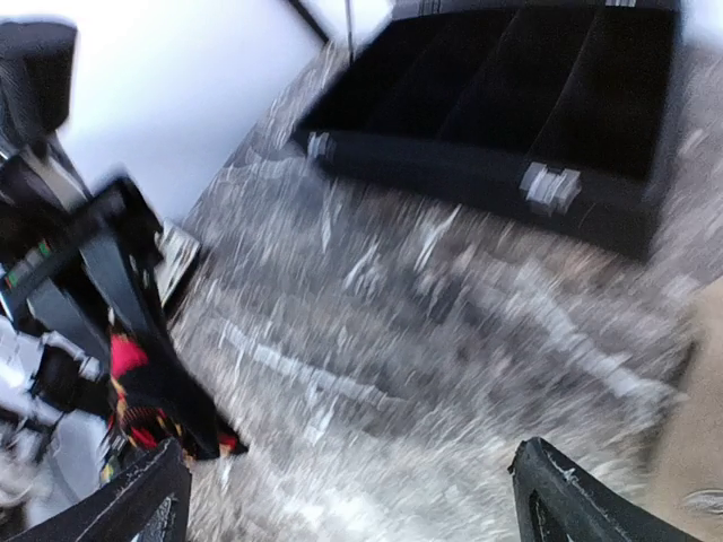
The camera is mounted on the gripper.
### From where the camera is, is point [77, 338] the more distant one compared to point [336, 204]?
no

### If you measured straight from point [566, 168] to point [44, 374] with a ruler, what would you get?
~57.0 cm

### Is point [566, 168] at a shallower depth than point [77, 495]?
yes

### What's the range from the camera to point [44, 374]?
It's 37.1 cm away.

### Can you tell how far point [676, 337] is from the camera?
I'd estimate 17.3 cm.

### Looking at this photo, what's the depth of point [149, 198]?
About 62.8 cm.

### I'd like to know the distance between point [77, 338] and point [77, 495].
Looks like 56.3 cm.

